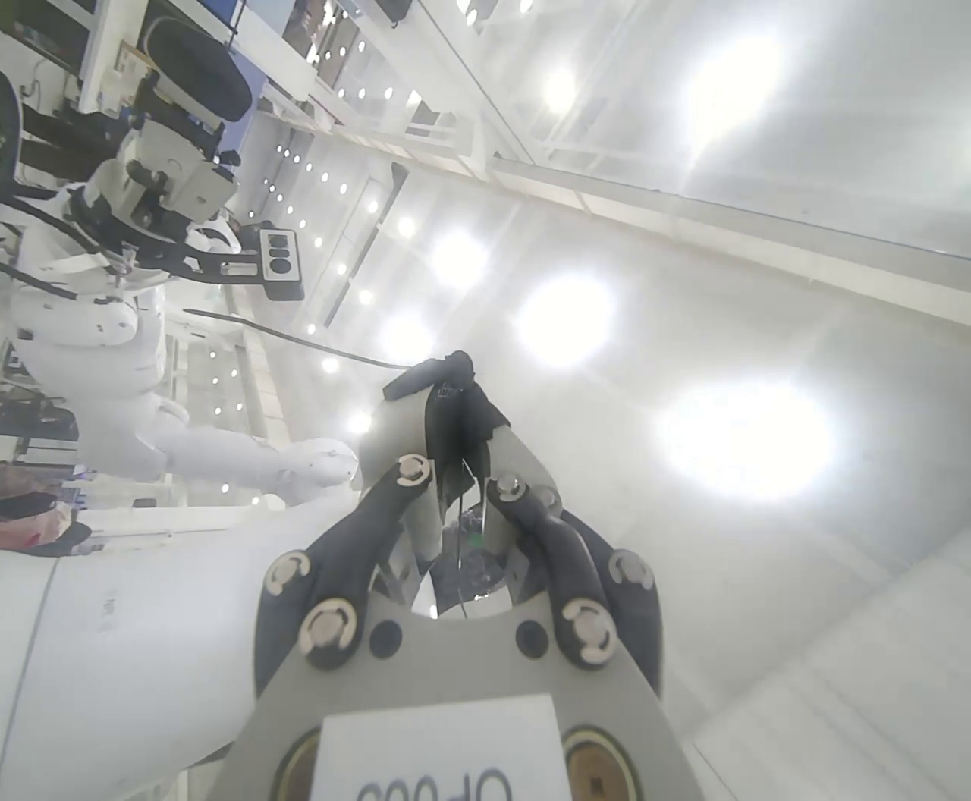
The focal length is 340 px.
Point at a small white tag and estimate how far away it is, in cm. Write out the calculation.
Location: (501, 749)
Edges: (319, 747), (561, 747)
Span in pixels = 561 − 319 = 242 px
Physical span ≈ 3.6 cm
Distance = focal length × physical span / span in pixels = 340 × 3.6 / 242 = 5.1 cm
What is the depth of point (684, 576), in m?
3.853
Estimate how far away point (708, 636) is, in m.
3.742
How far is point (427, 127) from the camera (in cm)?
528.2
